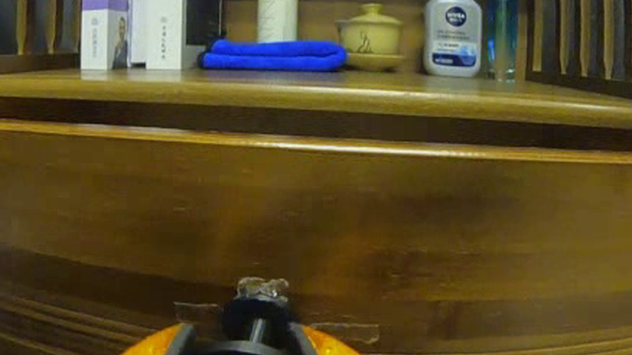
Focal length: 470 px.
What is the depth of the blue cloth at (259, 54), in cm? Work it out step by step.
Physical size ≈ 13.4 cm
Opposite edges: (204, 54), (345, 56)
Apparent size = √((345 - 204)² + (56 - 54)²) = 141 px
Depth = focal length · physical size / apparent size = 470 · 13.4 / 141 = 44.7 cm
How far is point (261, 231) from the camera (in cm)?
15.9
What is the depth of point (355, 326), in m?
0.16
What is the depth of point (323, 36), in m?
0.57
